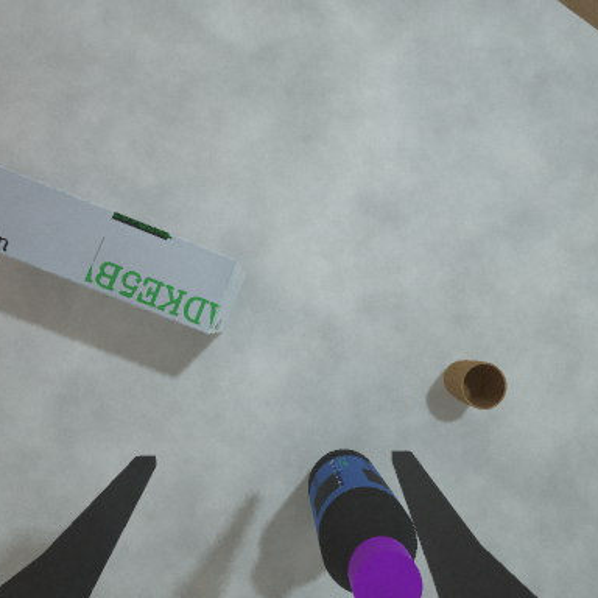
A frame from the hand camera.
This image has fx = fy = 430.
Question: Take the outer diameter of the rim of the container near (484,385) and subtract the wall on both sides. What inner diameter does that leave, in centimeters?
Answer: 2.8 centimeters

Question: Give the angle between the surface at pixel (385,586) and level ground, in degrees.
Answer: 0°

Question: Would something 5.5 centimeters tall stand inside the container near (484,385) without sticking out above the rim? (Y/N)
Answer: N

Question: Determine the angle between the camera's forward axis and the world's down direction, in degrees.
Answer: 5°

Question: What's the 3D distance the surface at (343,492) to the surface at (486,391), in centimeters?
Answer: 13.1 centimeters

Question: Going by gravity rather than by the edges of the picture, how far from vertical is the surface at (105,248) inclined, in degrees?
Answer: 90°

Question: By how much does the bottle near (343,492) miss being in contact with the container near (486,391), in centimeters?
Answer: 7.2 centimeters

